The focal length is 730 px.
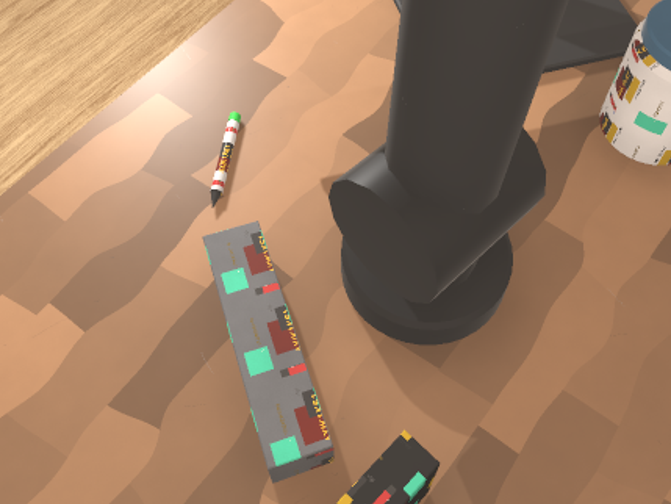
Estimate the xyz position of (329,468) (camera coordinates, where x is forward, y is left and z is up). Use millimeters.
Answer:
(497, 4, -145)

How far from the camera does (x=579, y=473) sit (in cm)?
49.2

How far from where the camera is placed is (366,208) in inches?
17.67

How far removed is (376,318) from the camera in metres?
0.528

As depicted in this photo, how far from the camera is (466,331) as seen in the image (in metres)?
0.528

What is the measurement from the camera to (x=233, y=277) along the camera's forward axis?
0.529 meters

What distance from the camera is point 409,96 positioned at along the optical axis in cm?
36.7

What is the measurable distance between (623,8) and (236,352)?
0.515 meters

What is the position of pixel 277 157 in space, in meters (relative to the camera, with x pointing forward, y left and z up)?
(0.630, 0.050, 0.082)

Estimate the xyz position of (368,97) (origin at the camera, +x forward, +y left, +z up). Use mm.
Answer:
(663, -30, 141)

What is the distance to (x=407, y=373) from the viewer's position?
0.530 meters

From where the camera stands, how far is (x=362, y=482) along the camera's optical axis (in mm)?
419

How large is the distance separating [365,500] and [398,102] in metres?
0.220

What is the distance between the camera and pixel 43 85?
5.402 feet
